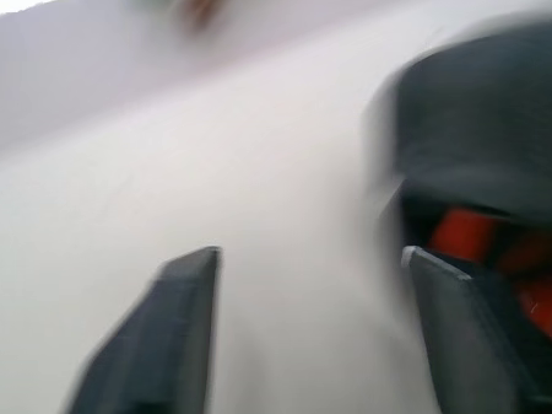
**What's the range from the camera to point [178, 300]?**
74 mm

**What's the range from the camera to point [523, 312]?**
71 mm

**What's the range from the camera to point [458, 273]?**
82 mm

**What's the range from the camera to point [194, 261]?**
90 mm

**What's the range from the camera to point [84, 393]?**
68 mm

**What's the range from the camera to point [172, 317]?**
71 mm

